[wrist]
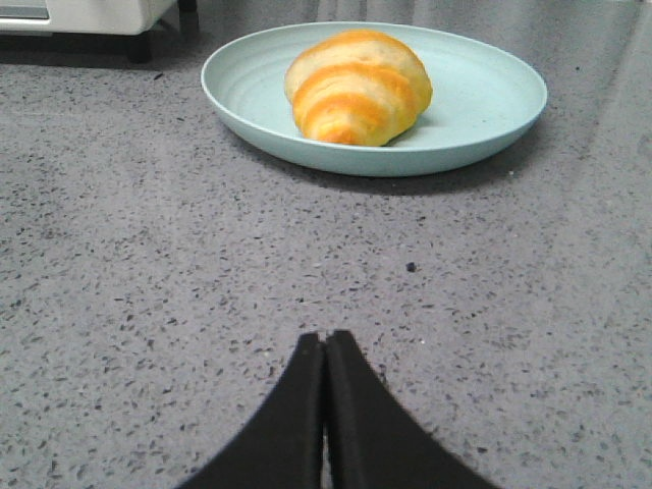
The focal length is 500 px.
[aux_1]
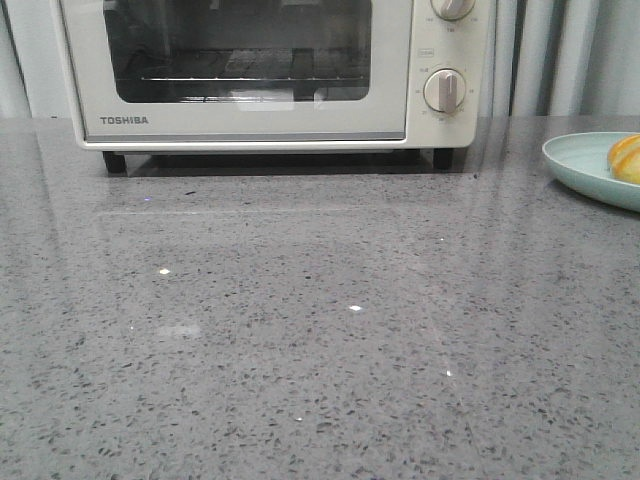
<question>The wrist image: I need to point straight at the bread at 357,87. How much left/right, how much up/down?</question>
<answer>right by 0.6 in, then up by 2.0 in</answer>
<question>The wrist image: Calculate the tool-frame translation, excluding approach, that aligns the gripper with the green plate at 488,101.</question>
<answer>right by 4.2 in, then up by 1.4 in</answer>
